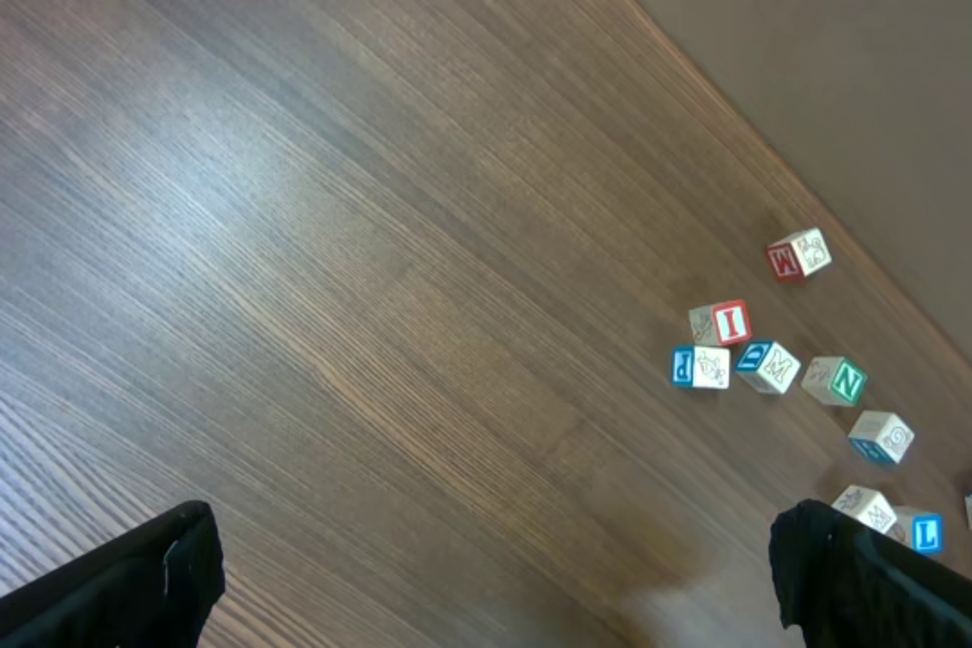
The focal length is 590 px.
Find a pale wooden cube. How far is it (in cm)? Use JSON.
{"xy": [879, 434], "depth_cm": 47.0}
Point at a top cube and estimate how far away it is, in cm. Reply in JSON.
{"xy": [800, 254], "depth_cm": 45.9}
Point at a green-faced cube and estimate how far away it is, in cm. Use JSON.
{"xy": [836, 378], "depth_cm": 46.1}
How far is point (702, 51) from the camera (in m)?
0.470
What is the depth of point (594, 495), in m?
0.431
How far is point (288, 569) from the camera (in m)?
0.372
